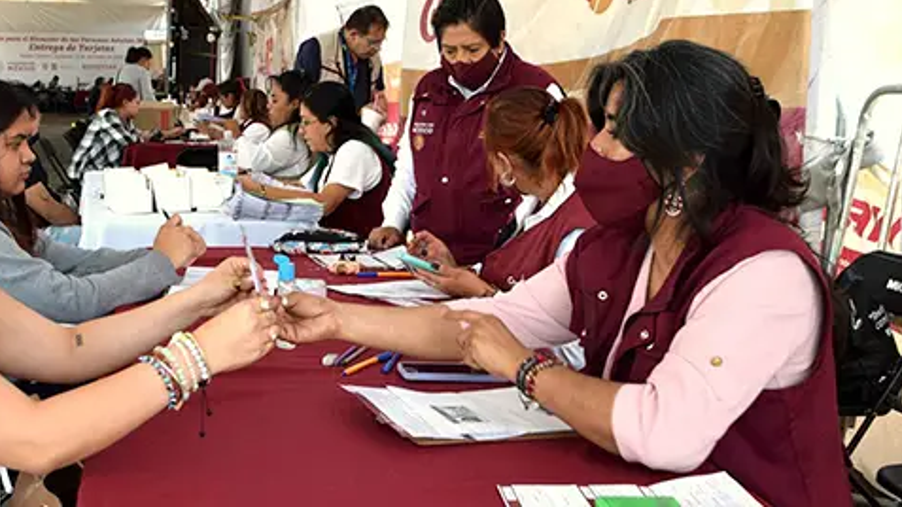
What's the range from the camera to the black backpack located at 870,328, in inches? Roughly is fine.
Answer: Roughly 98 inches.
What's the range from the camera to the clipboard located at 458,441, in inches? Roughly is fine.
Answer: Roughly 70 inches.
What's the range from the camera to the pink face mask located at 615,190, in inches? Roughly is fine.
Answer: Roughly 74 inches.
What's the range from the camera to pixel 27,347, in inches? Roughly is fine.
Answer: Roughly 82 inches.
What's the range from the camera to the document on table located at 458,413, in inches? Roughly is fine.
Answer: Roughly 74 inches.
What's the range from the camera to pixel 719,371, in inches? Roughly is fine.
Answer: Roughly 68 inches.
